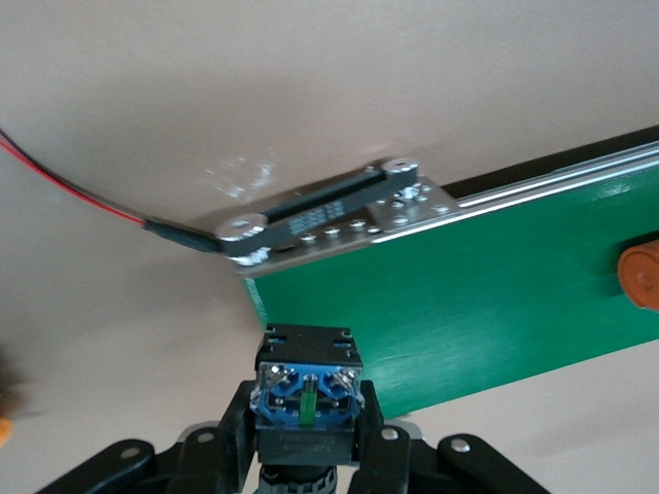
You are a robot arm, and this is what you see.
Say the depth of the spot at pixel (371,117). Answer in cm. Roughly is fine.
26 cm
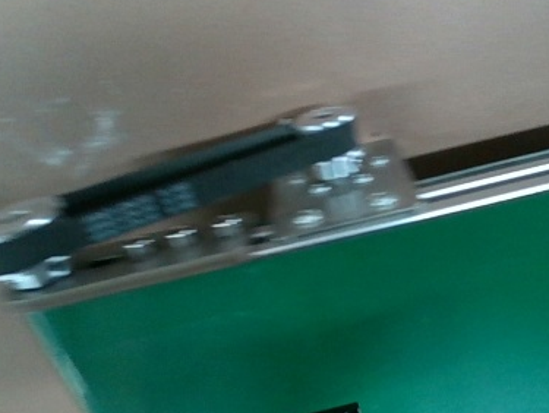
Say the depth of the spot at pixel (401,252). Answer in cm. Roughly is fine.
18 cm
